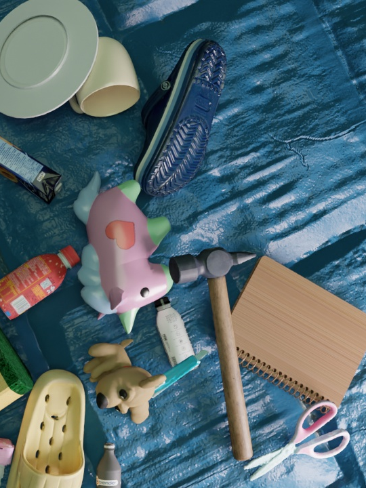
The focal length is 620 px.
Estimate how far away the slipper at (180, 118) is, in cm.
97.1
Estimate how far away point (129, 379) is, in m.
0.856
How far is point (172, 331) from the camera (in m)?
0.923
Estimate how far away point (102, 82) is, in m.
0.923
